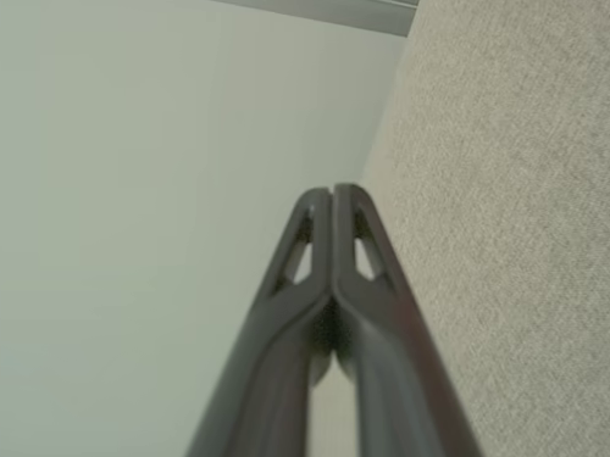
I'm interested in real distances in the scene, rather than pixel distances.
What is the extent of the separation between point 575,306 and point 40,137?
676mm

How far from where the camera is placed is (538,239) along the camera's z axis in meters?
0.217

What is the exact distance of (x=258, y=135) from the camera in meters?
0.749

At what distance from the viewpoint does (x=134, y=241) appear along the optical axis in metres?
0.814

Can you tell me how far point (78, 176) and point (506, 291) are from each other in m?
0.638

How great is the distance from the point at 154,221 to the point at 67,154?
0.141 metres

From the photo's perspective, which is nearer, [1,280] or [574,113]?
[574,113]

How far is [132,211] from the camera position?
2.586 ft

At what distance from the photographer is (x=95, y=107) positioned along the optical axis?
705 mm

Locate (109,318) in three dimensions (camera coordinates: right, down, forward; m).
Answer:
(-0.282, 0.129, 0.879)

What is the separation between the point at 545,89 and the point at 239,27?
517 millimetres

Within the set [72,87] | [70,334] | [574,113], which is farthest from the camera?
[70,334]

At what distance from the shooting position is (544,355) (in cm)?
21.0

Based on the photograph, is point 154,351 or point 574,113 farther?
point 154,351

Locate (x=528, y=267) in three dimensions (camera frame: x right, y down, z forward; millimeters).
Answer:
(82, 14, 222)

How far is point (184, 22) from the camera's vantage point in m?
0.663

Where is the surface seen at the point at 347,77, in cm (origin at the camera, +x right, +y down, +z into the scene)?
(5.1, -18.5, 71.9)

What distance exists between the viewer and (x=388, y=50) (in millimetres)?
704

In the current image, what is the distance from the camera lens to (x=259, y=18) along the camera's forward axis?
0.670 meters

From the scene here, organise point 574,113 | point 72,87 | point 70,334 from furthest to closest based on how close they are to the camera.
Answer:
point 70,334
point 72,87
point 574,113

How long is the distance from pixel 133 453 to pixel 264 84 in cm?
68.2

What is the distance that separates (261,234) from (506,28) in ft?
1.994
